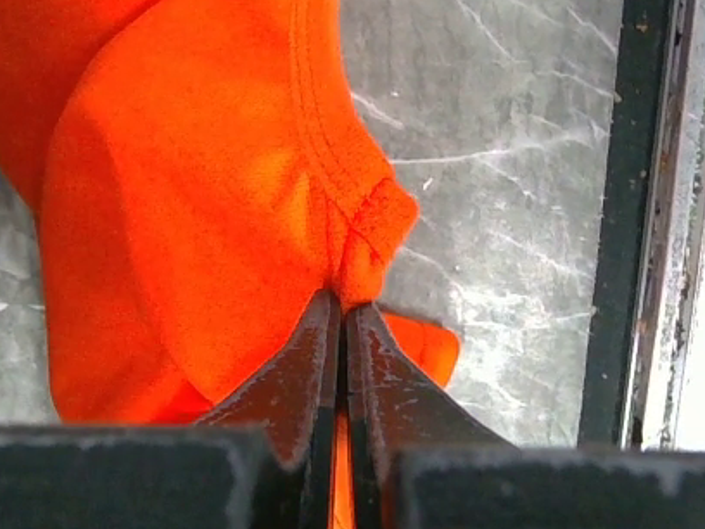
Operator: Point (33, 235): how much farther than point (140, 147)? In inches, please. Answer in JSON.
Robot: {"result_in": 4.4}
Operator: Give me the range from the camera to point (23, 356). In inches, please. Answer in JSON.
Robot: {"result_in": 12.9}
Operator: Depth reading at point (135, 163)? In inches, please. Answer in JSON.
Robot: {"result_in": 8.2}
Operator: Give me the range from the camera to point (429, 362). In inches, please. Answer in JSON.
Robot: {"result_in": 13.0}
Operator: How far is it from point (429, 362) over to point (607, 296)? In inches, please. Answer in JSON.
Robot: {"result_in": 4.0}
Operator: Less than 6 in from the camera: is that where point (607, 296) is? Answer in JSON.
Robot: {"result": false}
